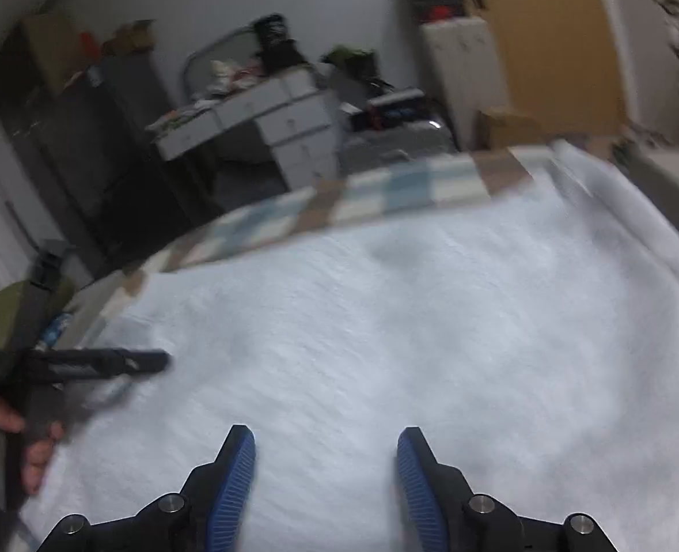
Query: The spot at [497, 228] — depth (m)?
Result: 0.232 metres
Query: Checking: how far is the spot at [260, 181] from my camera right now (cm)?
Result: 188.8 centimetres
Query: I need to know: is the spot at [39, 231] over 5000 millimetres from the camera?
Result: no
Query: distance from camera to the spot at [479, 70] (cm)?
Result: 122.3 centimetres
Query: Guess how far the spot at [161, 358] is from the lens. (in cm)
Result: 23.6 centimetres
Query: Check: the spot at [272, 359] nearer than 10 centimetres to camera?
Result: no
